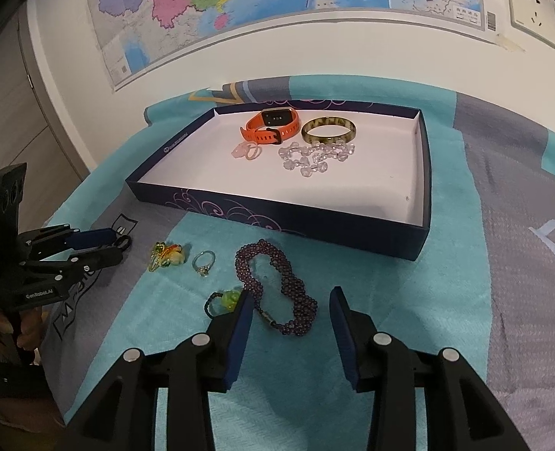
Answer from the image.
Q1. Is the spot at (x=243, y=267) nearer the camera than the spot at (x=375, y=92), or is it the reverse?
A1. spot at (x=243, y=267)

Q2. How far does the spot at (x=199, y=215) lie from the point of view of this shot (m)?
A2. 0.206

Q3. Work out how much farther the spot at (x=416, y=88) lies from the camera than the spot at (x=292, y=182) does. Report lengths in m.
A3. 0.039

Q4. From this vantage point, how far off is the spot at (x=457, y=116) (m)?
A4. 0.228

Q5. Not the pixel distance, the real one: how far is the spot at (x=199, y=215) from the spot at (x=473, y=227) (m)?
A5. 0.230

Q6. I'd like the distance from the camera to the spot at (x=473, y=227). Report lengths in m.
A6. 0.132

